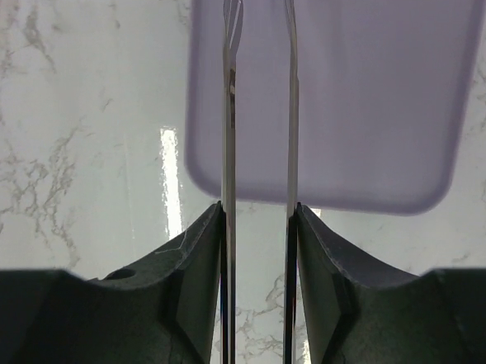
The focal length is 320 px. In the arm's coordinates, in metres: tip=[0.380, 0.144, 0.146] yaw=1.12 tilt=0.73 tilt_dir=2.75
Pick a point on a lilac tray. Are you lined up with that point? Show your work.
Lilac tray: at (371, 92)
Where the gripper would land if lowered vertically: (266, 169)
Error right in the picture ≈ 0.085 m
Error up in the picture ≈ 0.065 m
Picture right, in the arm's axes = (cos(yaw), sin(yaw)) = (cos(1.12), sin(1.12)) = (0.436, 0.900)
Picture up, in the arm's axes = (-sin(yaw), cos(yaw)) = (-0.900, 0.436)
Move = error right × picture right + error up × picture up = 0.085 × (0.436, 0.900) + 0.065 × (-0.900, 0.436) = (-0.021, 0.105) m
Goal = tip + move = (0.380, 0.144) + (-0.021, 0.105) = (0.359, 0.249) m
Distance to move = √((-0.021)² + 0.105²) = 0.107 m
Lined up (within 0.02 m)? 0.107 ≥ 0.02, so no
